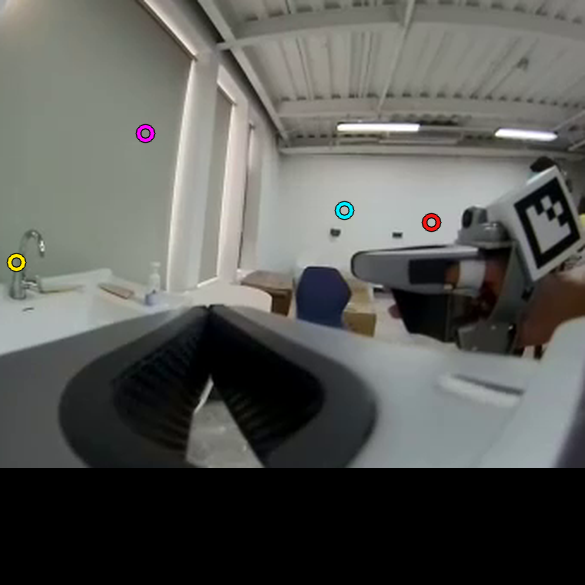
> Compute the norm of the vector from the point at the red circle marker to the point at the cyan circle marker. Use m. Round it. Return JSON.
{"answer_m": 1.5}
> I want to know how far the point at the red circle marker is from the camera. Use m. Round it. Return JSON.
{"answer_m": 4.7}
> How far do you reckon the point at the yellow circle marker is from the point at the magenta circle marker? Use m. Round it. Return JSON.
{"answer_m": 1.1}
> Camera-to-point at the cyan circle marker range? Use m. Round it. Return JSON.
{"answer_m": 4.7}
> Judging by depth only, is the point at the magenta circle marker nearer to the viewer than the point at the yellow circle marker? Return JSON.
{"answer": false}
